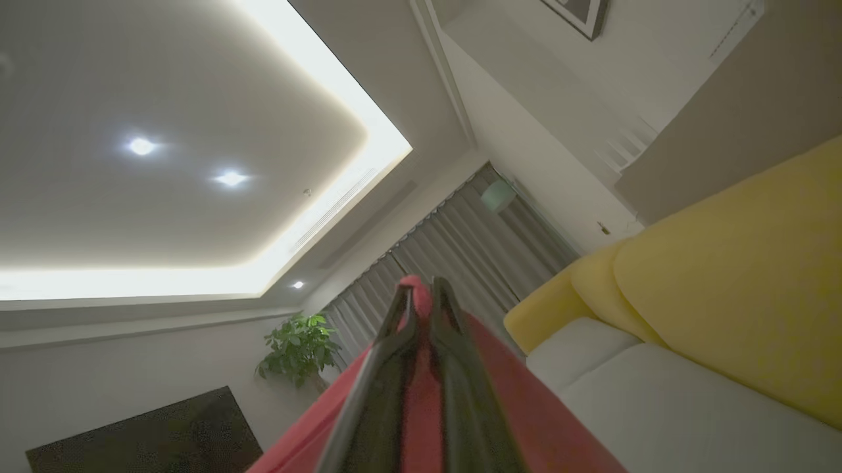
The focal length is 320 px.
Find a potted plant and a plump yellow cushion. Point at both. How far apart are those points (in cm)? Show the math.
Potted plant: at (299, 342), depth ≈ 311.3 cm
Plump yellow cushion: at (729, 271), depth ≈ 51.1 cm
Offset in the image plane ≈ 183.5 cm
Depth offset = 311.3 - 51.1 = 260.2 cm
Straight-line distance = √(offset in the image plane² + depth offset²) = √(183.5² + 260.2²) = 318.4 cm
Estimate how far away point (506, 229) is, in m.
3.498
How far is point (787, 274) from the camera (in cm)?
39.2
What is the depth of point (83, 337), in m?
2.053
